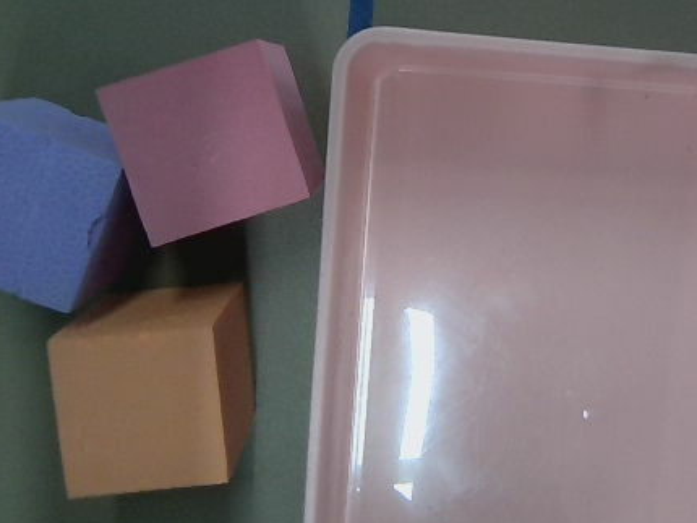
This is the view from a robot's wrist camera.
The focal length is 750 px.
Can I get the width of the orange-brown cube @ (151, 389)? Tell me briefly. Around 7.9 cm across.
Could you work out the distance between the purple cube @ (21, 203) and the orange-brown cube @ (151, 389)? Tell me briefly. Approximately 8.1 cm.
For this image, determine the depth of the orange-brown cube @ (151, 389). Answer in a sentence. It's about 27.5 cm away.
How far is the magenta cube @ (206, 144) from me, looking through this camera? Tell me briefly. Depth: 26.3 cm.
